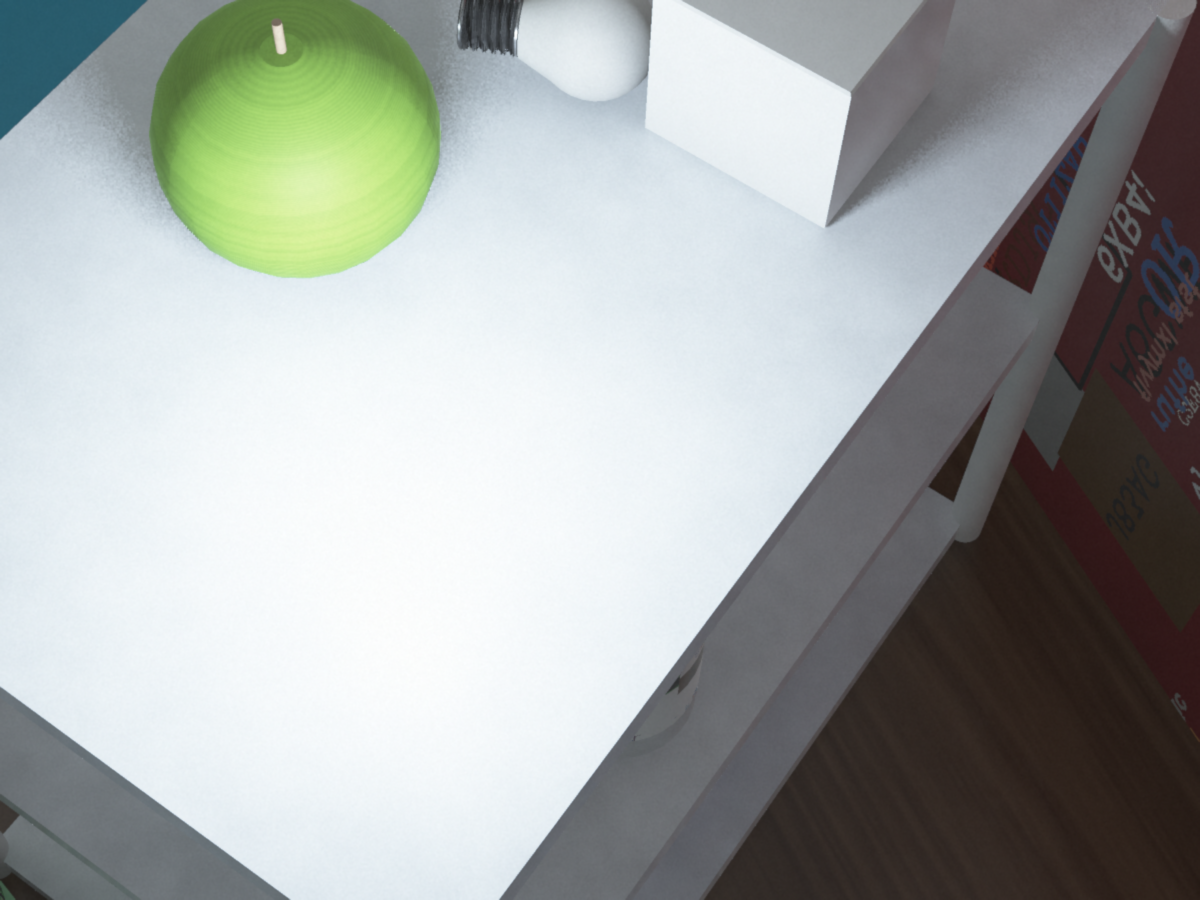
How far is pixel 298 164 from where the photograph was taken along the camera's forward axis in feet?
1.653

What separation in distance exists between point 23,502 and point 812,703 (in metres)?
0.417

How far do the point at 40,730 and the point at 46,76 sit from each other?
1.255m

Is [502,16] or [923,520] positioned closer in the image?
[502,16]

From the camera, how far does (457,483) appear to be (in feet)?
1.736

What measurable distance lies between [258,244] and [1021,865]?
0.468m

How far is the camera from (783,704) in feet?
2.818

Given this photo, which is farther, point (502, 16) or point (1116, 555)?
point (1116, 555)

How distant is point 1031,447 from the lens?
0.905 metres

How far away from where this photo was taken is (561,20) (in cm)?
56.2

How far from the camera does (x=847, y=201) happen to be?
22.55 inches

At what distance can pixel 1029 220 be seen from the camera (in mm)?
822

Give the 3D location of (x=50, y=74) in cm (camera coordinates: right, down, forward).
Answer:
(-47.8, -32.6, 181.9)

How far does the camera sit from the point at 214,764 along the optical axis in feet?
1.617

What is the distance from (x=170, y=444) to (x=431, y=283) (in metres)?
0.081

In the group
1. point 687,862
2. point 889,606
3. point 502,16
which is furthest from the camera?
point 889,606

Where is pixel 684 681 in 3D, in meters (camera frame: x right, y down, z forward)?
(0.026, 0.070, 0.635)

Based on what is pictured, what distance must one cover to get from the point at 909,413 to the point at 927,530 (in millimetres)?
174

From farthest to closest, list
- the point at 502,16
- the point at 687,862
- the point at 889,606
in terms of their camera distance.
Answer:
the point at 889,606 → the point at 687,862 → the point at 502,16

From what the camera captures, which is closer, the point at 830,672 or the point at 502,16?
the point at 502,16

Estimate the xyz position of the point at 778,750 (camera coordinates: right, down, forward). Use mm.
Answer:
(72, 122, 850)

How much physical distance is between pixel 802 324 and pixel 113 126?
0.198m

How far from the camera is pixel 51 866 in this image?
82.1 centimetres
